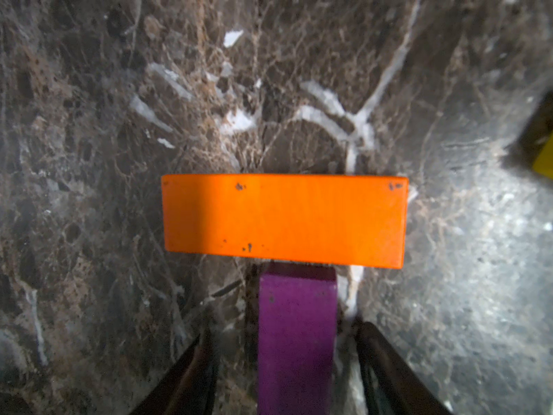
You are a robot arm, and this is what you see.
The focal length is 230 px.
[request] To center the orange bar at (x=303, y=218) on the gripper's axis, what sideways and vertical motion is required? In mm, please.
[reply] right: 6mm; up: 47mm
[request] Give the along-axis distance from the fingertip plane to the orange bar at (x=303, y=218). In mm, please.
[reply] 7mm
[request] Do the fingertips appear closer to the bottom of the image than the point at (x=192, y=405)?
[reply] no
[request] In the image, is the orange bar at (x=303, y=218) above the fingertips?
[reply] yes
